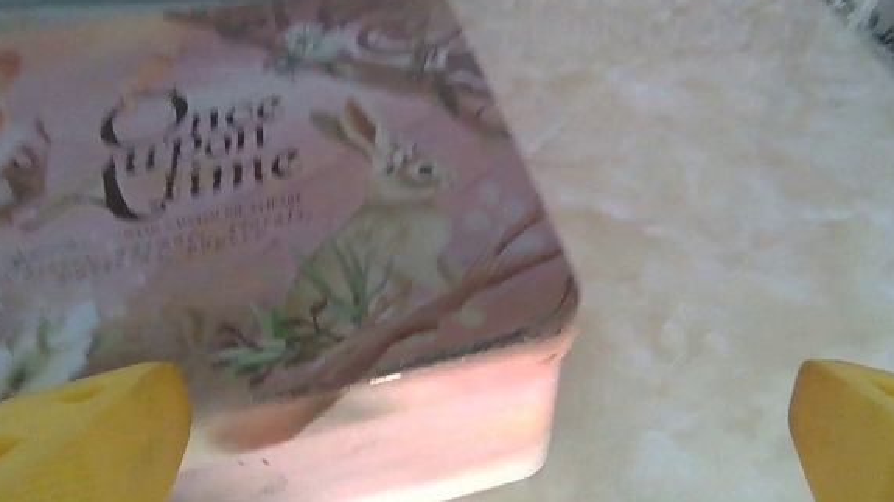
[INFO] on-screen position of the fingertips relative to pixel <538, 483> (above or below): above
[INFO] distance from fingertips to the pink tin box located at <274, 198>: 10 cm
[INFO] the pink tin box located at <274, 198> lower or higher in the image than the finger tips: higher
